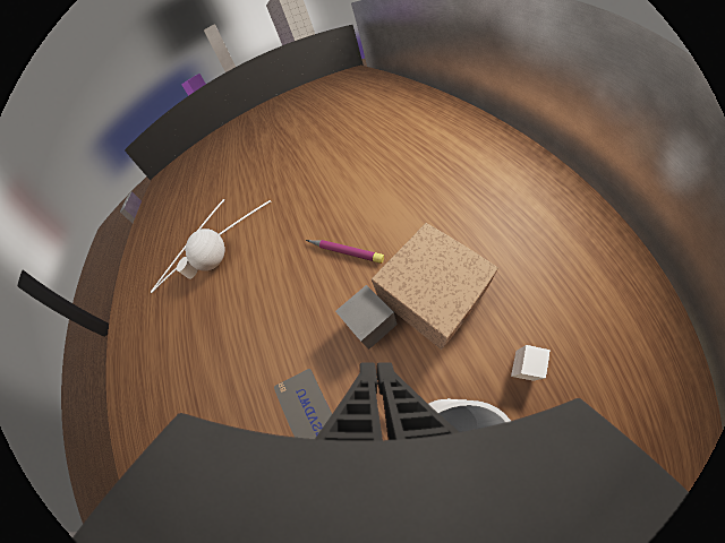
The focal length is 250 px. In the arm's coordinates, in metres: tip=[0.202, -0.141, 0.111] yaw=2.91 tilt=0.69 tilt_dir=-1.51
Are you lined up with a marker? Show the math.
Marker: pixel (349, 250)
Where the gripper would land if lowered straight down: (395, 382)
Gap right in the image: about -0.050 m
Gap up in the image: about 0.164 m
Image right, in the arm's axes = (cos(yaw), sin(yaw)) = (cos(2.91), sin(2.91)) = (-0.973, 0.230)
Image up, in the arm's axes = (-sin(yaw), cos(yaw)) = (-0.230, -0.973)
Move = gap right * image right + gap up * image up = -0.050 * (-0.973, 0.230) + 0.164 * (-0.230, -0.973) = (0.011, -0.171) m
Target = tip + move = (0.202, -0.141) + (0.011, -0.171) = (0.213, -0.312) m
Distance to move = sqrt(0.011^2 + (-0.171)^2) = 0.171 m
Lined up (within 0.02 m)? 0.171 >= 0.02, so no
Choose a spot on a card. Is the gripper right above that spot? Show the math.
Card: pixel (304, 404)
Where the gripper would land if lowered straight down: (395, 382)
Gap right in the image: about -0.102 m
Gap up in the image: about -0.026 m
Image right, in the arm's axes = (cos(yaw), sin(yaw)) = (cos(2.91), sin(2.91)) = (-0.973, 0.230)
Image up, in the arm's axes = (-sin(yaw), cos(yaw)) = (-0.230, -0.973)
Move = gap right * image right + gap up * image up = -0.102 * (-0.973, 0.230) + (-0.026) * (-0.230, -0.973) = (0.105, 0.002) m
Target = tip + move = (0.202, -0.141) + (0.105, 0.002) = (0.307, -0.139) m
Distance to move = sqrt(0.105^2 + 0.002^2) = 0.105 m
Lined up (within 0.02 m)? 0.105 >= 0.02, so no
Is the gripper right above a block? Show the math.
Block: pixel (367, 317)
Where the gripper would land if lowered straight down: (395, 382)
Gap right in the image: about -0.021 m
Gap up in the image: about 0.061 m
Image right, in the arm's axes = (cos(yaw), sin(yaw)) = (cos(2.91), sin(2.91)) = (-0.973, 0.230)
Image up, in the arm's axes = (-sin(yaw), cos(yaw)) = (-0.230, -0.973)
Move = gap right * image right + gap up * image up = -0.021 * (-0.973, 0.230) + 0.061 * (-0.230, -0.973) = (0.006, -0.064) m
Target = tip + move = (0.202, -0.141) + (0.006, -0.064) = (0.208, -0.205) m
Distance to move = sqrt(0.006^2 + (-0.064)^2) = 0.064 m
Lined up (within 0.02 m)? 0.064 >= 0.02, so no
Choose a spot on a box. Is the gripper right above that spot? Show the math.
Box: pixel (434, 283)
Where the gripper would land if lowered straight down: (395, 382)
Gap right in the image: about 0.046 m
Gap up in the image: about 0.085 m
Image right, in the arm's axes = (cos(yaw), sin(yaw)) = (cos(2.91), sin(2.91)) = (-0.973, 0.230)
Image up, in the arm's axes = (-sin(yaw), cos(yaw)) = (-0.230, -0.973)
Move = gap right * image right + gap up * image up = 0.046 * (-0.973, 0.230) + 0.085 * (-0.230, -0.973) = (-0.064, -0.072) m
Target = tip + move = (0.202, -0.141) + (-0.064, -0.072) = (0.138, -0.213) m
Distance to move = sqrt((-0.064)^2 + (-0.072)^2) = 0.096 m
Lined up (within 0.02 m)? 0.096 >= 0.02, so no
